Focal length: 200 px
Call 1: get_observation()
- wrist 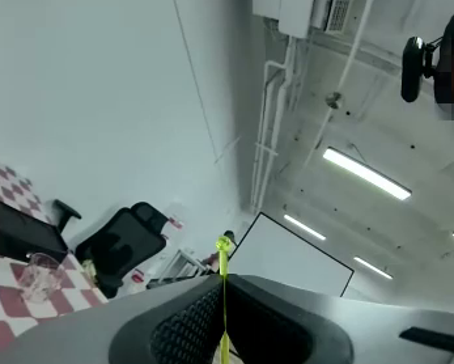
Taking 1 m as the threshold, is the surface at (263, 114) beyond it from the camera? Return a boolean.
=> True
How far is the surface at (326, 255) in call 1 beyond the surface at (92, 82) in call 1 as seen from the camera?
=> About 0.95 m
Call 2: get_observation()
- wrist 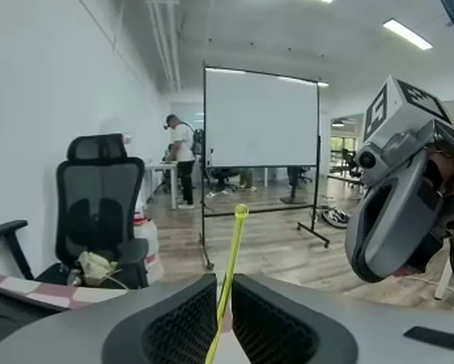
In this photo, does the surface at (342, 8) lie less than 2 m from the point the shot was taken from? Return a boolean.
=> False
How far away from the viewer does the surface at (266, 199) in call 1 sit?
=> About 5.18 m
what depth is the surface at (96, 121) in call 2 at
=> About 1.46 m
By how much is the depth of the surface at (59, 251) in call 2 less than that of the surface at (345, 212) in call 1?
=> 3.60 m
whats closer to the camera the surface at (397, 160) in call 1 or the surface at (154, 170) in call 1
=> The surface at (154, 170) in call 1
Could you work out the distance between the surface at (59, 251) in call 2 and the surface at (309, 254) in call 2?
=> About 1.98 m
